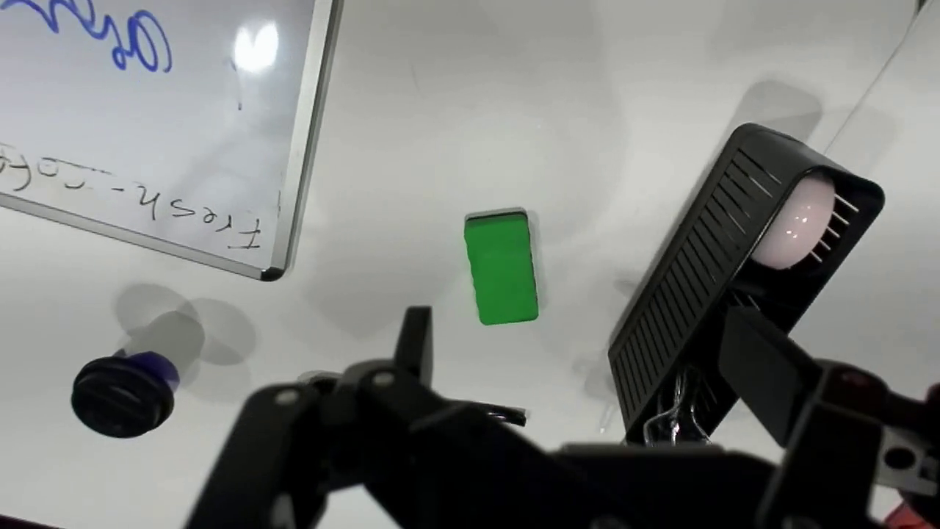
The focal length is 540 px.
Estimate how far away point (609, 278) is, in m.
0.498
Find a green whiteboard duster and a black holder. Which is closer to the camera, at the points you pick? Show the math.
Green whiteboard duster: at (497, 239), depth ≈ 46.0 cm
Black holder: at (706, 280), depth ≈ 39.5 cm
Comparison: 39.5 < 46.0
Closer: black holder
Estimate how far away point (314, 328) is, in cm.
53.6
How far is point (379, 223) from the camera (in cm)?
47.6
